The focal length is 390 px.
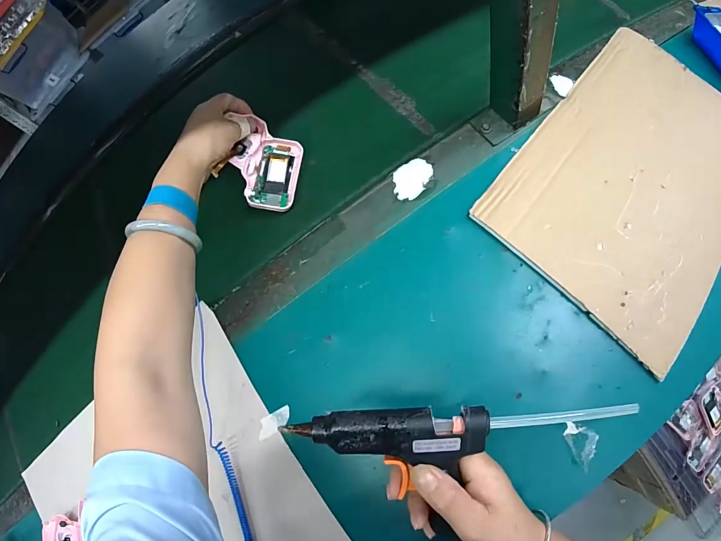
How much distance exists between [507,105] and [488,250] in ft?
0.477

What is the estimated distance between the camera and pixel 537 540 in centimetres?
20.5

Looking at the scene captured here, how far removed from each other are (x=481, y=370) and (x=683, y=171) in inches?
12.37

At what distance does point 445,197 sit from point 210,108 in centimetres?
25.8

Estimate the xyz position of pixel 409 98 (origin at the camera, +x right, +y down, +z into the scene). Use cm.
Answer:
(5.7, -20.1, 41.9)

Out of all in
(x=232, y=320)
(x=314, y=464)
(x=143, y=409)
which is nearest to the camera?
(x=143, y=409)

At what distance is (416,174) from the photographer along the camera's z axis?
1.229 feet

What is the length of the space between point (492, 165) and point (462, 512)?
30.5 centimetres

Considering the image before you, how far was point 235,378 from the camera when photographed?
0.356 meters

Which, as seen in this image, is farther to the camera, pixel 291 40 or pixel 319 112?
pixel 291 40

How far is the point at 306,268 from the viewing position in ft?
1.217

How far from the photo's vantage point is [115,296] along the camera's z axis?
0.795 feet

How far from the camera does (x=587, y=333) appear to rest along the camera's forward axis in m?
0.296

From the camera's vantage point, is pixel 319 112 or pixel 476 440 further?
pixel 319 112

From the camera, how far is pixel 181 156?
0.318 meters

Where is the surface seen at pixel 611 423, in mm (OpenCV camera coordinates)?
(220, 128, 266)

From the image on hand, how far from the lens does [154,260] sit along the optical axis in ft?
0.865

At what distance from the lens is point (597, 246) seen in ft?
0.999

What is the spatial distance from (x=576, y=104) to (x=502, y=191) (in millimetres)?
151

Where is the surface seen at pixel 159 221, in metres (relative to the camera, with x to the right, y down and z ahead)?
(-0.164, -0.042, 0.288)

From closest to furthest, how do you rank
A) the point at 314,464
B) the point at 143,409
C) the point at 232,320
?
the point at 143,409 → the point at 314,464 → the point at 232,320

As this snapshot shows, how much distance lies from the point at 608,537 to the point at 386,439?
1124mm

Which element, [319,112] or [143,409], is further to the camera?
[319,112]
